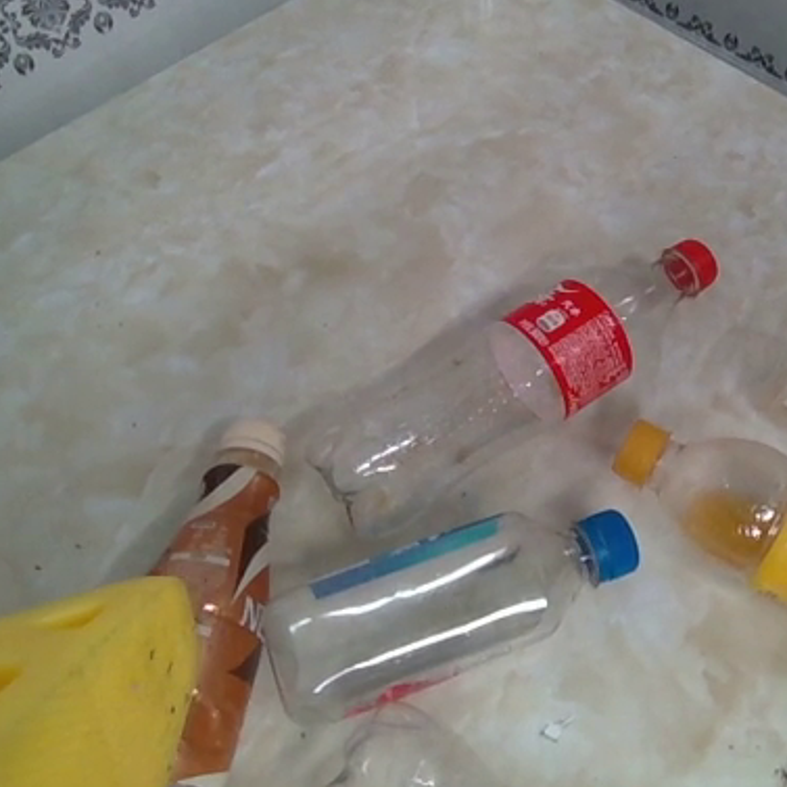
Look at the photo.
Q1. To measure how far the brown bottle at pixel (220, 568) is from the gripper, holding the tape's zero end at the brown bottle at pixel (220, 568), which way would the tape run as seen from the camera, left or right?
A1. right

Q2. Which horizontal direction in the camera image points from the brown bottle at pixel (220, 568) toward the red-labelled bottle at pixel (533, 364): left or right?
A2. right

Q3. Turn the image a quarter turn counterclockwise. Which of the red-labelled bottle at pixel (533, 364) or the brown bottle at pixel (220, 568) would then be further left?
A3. the red-labelled bottle

